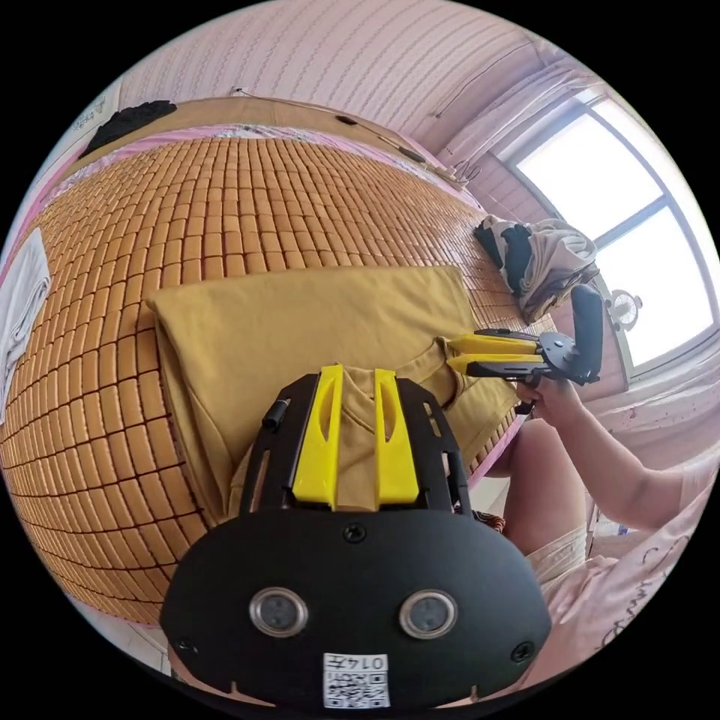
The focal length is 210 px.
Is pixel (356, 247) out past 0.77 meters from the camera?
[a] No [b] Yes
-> [a] No
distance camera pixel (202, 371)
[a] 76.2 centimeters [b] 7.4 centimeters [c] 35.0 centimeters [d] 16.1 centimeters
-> [d] 16.1 centimeters
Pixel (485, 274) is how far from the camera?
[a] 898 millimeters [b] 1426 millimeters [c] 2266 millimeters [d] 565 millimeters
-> [d] 565 millimeters
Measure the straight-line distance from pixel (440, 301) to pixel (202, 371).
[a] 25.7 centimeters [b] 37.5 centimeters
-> [b] 37.5 centimeters
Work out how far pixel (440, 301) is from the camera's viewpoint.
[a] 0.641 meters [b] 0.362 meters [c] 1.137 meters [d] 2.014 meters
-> [b] 0.362 meters
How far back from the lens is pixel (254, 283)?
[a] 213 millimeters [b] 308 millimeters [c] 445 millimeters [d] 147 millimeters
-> [a] 213 millimeters
